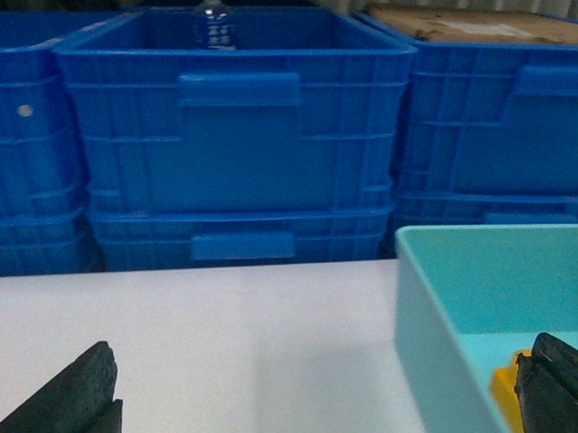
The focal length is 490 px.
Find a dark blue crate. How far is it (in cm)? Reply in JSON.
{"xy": [281, 123], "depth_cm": 45.6}
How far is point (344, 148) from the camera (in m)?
0.47
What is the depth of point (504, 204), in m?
0.55
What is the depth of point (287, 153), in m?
0.47
